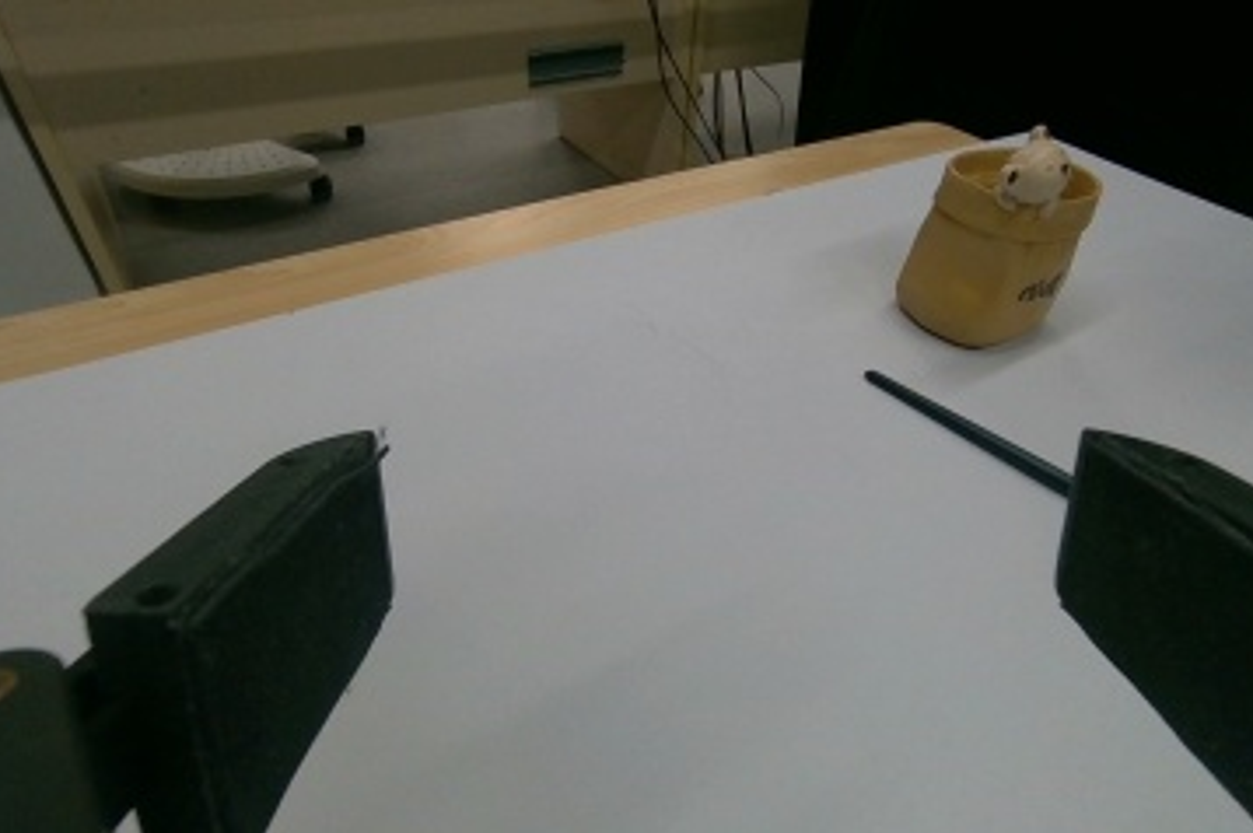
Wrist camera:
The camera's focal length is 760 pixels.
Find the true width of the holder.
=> about 7.2 centimetres
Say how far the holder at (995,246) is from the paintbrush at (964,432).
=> about 9.1 centimetres
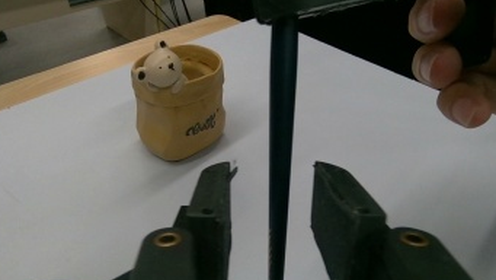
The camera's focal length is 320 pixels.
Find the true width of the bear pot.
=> about 7.2 centimetres
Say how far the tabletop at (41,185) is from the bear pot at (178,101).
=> about 14.0 centimetres
